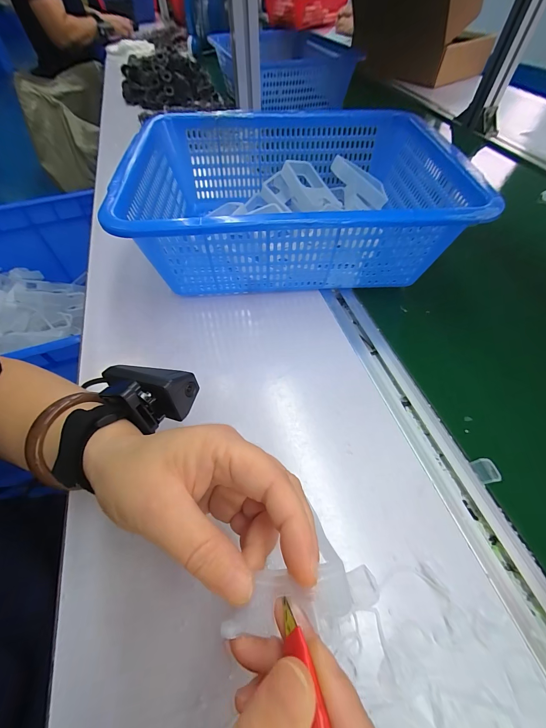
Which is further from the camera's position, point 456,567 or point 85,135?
point 85,135

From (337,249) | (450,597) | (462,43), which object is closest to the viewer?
(450,597)

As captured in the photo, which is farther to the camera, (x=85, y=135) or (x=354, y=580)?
(x=85, y=135)

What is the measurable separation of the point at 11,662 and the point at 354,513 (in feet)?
0.79

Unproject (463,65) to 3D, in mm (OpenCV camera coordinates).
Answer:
(576, -897, 939)

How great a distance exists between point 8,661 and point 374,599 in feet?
0.76

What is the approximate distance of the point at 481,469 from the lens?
0.25 m

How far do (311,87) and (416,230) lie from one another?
71.0 centimetres

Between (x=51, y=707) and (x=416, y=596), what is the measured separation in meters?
0.24

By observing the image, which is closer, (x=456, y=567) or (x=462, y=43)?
(x=456, y=567)

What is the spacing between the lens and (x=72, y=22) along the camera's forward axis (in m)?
1.54

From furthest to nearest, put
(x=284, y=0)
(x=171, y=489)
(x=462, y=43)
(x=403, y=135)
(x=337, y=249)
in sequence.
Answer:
1. (x=284, y=0)
2. (x=462, y=43)
3. (x=403, y=135)
4. (x=337, y=249)
5. (x=171, y=489)

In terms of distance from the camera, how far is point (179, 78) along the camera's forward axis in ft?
2.96

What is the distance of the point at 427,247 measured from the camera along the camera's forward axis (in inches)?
12.88

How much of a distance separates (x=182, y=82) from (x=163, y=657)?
1.23 m

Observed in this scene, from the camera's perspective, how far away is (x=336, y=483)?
24.2 cm

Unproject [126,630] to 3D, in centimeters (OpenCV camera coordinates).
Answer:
(-10.1, 18.5, 18.9)

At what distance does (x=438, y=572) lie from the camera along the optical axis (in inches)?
8.00

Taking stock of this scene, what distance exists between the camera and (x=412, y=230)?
0.977 feet

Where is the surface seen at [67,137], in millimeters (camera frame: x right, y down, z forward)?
(-971, -1062, 1410)

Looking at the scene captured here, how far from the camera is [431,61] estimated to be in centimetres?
106.7

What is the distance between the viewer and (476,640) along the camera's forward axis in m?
0.18

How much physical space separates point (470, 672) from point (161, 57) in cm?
140.7
